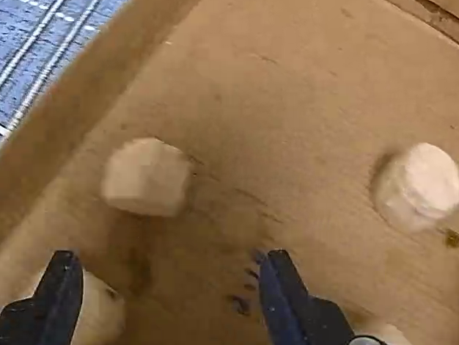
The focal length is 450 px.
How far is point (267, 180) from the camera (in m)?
0.184
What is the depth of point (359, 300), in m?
0.161
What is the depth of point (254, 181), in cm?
18.4
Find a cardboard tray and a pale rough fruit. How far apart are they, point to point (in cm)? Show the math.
Cardboard tray: pixel (293, 47), depth ≈ 22.4 cm
Pale rough fruit: pixel (147, 173), depth ≈ 15.4 cm
Gap across the image ≈ 9.3 cm
Depth gap = 22.4 − 15.4 = 7.0 cm
Distance = √(gap across the image² + depth gap²) = √(9.3² + 7.0²) = 11.6 cm
